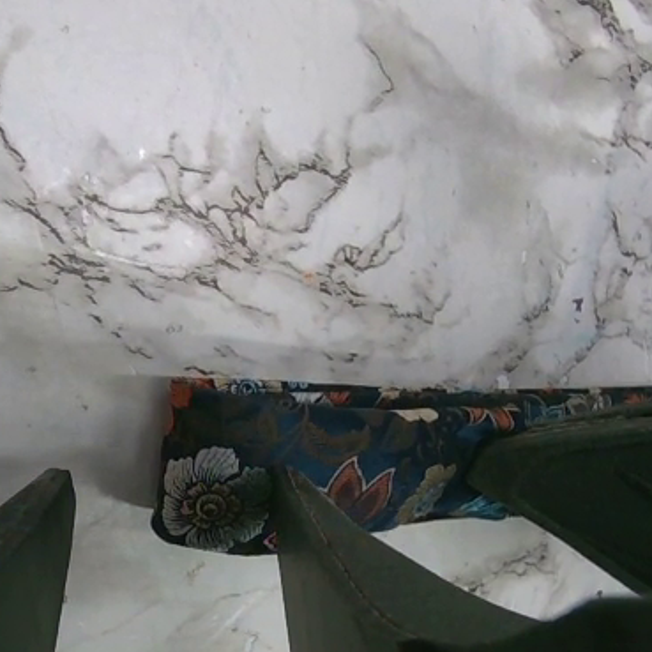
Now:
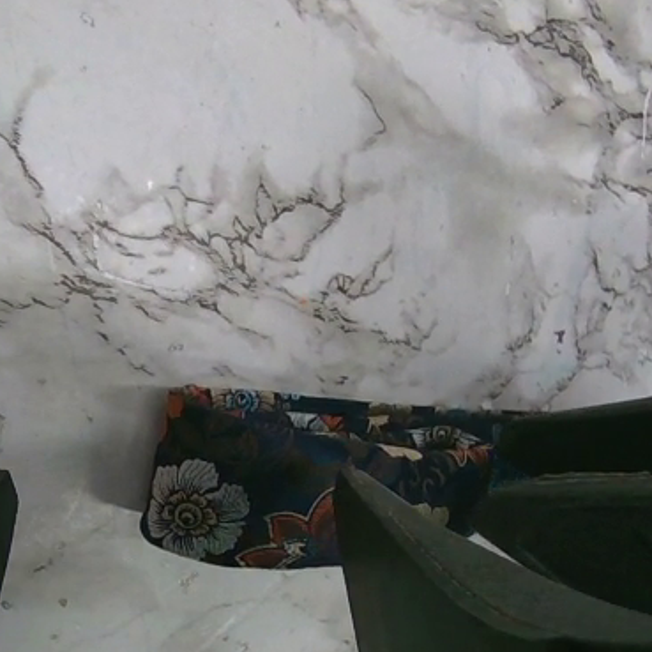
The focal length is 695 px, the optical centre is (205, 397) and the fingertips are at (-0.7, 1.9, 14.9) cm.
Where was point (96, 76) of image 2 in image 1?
[79, 36]
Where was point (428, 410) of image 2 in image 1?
[439, 391]
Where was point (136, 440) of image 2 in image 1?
[138, 429]
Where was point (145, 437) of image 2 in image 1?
[149, 425]
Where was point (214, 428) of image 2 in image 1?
[228, 412]
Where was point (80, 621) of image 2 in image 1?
[82, 617]
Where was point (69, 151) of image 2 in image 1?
[53, 119]
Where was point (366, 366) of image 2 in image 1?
[376, 342]
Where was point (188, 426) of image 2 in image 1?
[199, 414]
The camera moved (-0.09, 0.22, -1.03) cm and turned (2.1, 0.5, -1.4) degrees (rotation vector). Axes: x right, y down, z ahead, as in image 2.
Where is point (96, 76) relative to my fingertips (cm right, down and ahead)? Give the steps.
Same point in image 1: (79, 36)
Lens distortion: small, but the parallax is too slight for a reliable depth
Estimated depth ≈ 15.9 cm
Right of the camera = (x - centre x) × depth / focal length = (96 - 205) × 15.9 / 695 = -2.5 cm
Down from the camera = (y - centre y) × depth / focal length = (76 - 397) × 15.9 / 695 = -7.3 cm
From the fingertips = (right, down, depth) - fingertips = (-2.5, -7.3, 15.9) - (-0.7, 1.9, 14.9) = (-1.8, -9.2, 1.0) cm
Between the fingers? no
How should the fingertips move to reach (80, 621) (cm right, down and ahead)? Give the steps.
Same point in image 1: (82, 617)
Lens distortion: small
With the camera's turn undone = (82, 617) rotated by (-2.1, -0.5, 1.4) degrees = (68, 643)
Parallax in y = 643 - 621 = 22 px
Pixels from centre = 643 - 397 = 246 px
Depth = (focal length × move down - pixels from centre × move ahead) / parallax = (695 × 0.22 - 246 × (-1.03)) / 22 = (152.9 - (-253.38)) / 22 = 406.28 / 22 = 18.5 cm
Right of the camera = (x - centre x) × depth / focal length = (80 - 205) × 18.5 / 695 = -3.3 cm
Down from the camera = (y - centre y) × depth / focal length = (621 - 397) × 18.5 / 695 = 6.0 cm
From the fingertips = (right, down, depth) - fingertips = (-3.3, 6.0, 18.5) - (-0.7, 1.9, 14.9) = (-2.6, 4.1, 3.6) cm
Between the fingers? no
